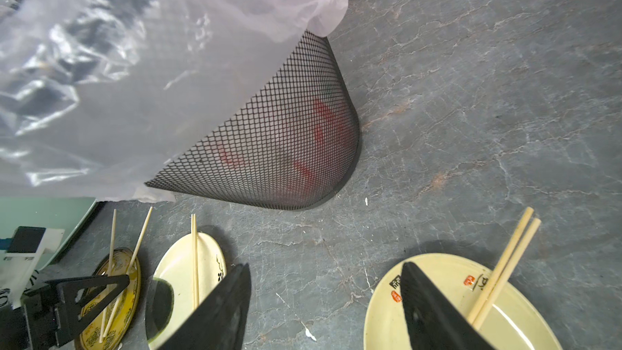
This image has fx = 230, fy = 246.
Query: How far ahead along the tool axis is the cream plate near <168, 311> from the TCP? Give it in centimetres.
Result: 13.3 cm more.
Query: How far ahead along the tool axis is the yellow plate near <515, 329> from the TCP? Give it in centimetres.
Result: 4.4 cm more.
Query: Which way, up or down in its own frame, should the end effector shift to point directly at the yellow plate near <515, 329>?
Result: It's down in the gripper's frame.
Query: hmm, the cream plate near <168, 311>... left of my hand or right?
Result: Confirmed: left.
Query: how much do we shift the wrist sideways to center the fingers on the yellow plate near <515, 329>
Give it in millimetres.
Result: Roughly 155 mm to the right.
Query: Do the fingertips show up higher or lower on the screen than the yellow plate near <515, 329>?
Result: In the picture, the fingertips appear higher than the yellow plate near <515, 329>.
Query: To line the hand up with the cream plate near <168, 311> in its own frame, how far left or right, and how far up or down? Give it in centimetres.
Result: The gripper should go 22.8 cm to the left and 26.8 cm down.
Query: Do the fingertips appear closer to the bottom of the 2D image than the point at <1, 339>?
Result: No.
